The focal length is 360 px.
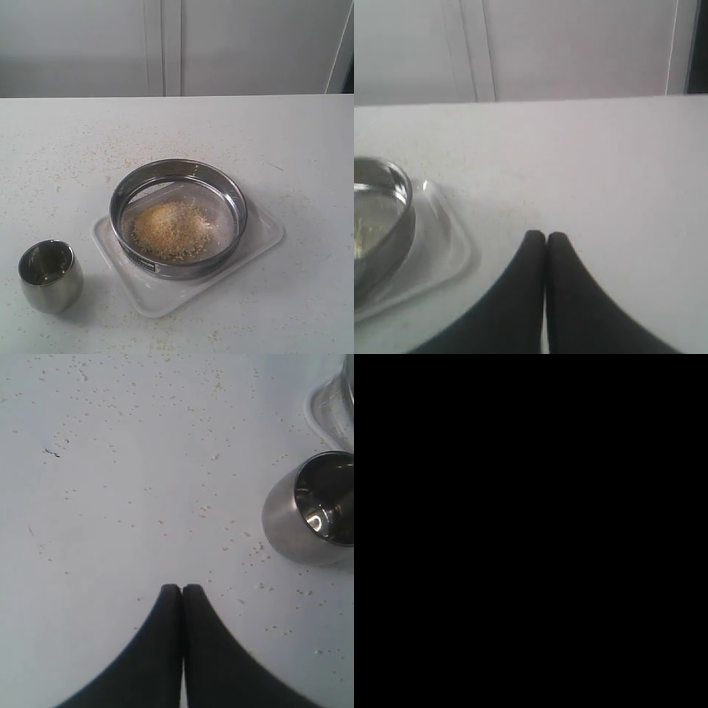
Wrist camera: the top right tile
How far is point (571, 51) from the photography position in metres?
0.911

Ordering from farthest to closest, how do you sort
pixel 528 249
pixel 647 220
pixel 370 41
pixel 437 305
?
1. pixel 370 41
2. pixel 647 220
3. pixel 437 305
4. pixel 528 249

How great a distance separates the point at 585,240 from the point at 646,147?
0.733 ft

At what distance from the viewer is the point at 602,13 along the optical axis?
2.818ft

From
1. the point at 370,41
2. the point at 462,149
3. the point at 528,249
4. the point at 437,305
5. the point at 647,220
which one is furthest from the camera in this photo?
the point at 370,41

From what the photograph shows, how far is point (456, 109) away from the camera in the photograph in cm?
73.6

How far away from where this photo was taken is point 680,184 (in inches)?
17.92

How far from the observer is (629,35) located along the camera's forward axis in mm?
878

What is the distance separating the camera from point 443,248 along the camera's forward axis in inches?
15.44

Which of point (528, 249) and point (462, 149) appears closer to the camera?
point (528, 249)

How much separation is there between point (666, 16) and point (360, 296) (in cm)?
85.3

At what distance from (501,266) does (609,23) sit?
0.716 m

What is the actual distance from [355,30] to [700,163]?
891mm

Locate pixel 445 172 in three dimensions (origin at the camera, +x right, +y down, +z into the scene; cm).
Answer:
(-12.3, -0.7, 52.9)

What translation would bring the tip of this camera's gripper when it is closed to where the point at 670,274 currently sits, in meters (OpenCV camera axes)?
(0.126, 0.064, 0.218)

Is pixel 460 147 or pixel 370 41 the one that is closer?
pixel 460 147

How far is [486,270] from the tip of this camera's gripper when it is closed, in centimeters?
25.6

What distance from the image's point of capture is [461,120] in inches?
26.88

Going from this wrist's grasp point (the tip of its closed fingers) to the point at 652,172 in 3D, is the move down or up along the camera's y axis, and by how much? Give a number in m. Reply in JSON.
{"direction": "up", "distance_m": 0.033}

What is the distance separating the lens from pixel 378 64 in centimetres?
98.4

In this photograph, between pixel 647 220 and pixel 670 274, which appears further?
pixel 647 220

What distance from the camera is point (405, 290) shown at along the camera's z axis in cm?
34.4

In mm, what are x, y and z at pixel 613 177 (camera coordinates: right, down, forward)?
(110, 1, 480)

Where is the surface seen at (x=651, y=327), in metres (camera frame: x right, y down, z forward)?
(0.097, 0.121, 0.297)

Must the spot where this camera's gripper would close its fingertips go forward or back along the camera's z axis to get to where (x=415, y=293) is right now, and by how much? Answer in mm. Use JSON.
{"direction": "forward", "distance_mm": 217}

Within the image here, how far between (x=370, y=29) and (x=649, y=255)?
903 millimetres

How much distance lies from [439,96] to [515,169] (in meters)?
0.585
